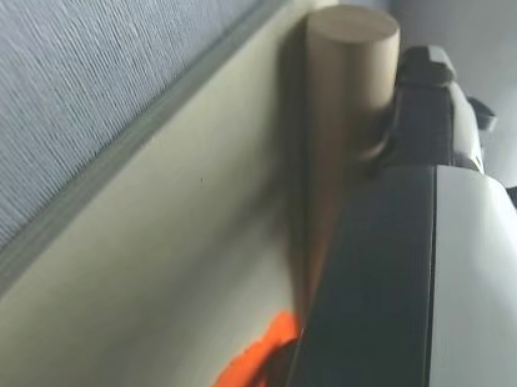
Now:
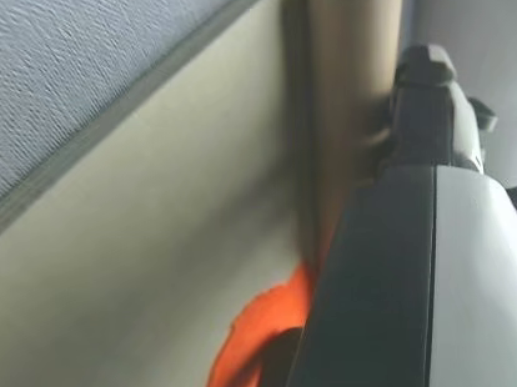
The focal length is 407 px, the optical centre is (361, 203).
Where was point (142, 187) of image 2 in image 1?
[113, 260]
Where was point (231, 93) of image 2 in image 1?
[209, 145]
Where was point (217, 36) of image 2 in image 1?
[193, 88]
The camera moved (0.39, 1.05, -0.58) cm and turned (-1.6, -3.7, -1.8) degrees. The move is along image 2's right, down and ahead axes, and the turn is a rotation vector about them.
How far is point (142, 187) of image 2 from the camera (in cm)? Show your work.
In image 1: (113, 260)
Lens distortion: small
Corrected for the turn = (113, 260) rotated by (1.6, 3.7, 1.8) degrees = (147, 240)
Shift in y = 240 - 187 = 53 px
Pixels from centre = 240 - 203 = 37 px
Depth = (focal length · move down - pixels from centre · move ahead) / shift = (407 · 1.05 - 37 · (-0.58)) / 53 = (427.35 - (-21.46)) / 53 = 448.81 / 53 = 8.5 cm
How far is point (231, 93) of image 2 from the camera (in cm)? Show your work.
In image 1: (209, 145)
Lens distortion: small
Corrected for the turn = (209, 145) rotated by (1.6, 3.7, 1.8) degrees = (240, 130)
Shift in y = 130 - 93 = 37 px
Pixels from centre = 130 - 203 = -73 px
Depth = (focal length · move down - pixels from centre · move ahead) / shift = (407 · 1.05 - (-73) · (-0.58)) / 37 = (427.35 - 42.34) / 37 = 385.01 / 37 = 10.4 cm
